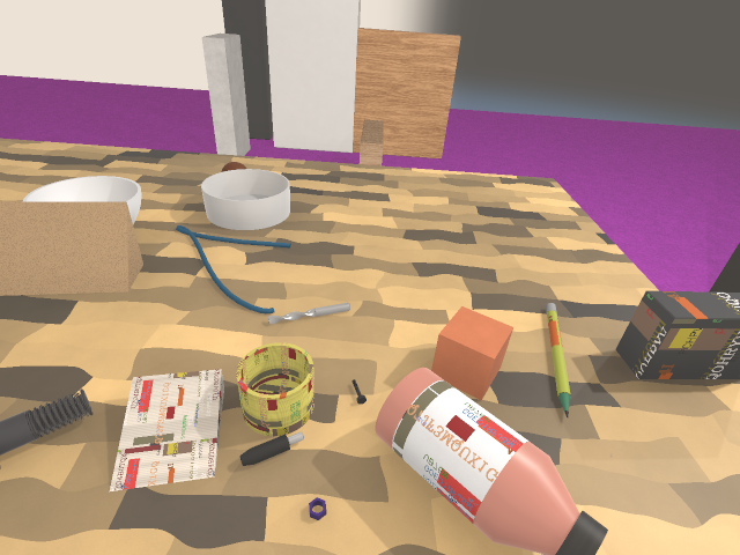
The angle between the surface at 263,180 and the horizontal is 89 degrees.
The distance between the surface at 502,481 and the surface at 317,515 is 11 centimetres.
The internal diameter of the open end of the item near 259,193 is 11 centimetres.
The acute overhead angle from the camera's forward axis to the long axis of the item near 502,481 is 47 degrees.
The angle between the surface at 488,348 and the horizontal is 1 degree.
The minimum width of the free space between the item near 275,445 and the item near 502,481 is 5 centimetres.
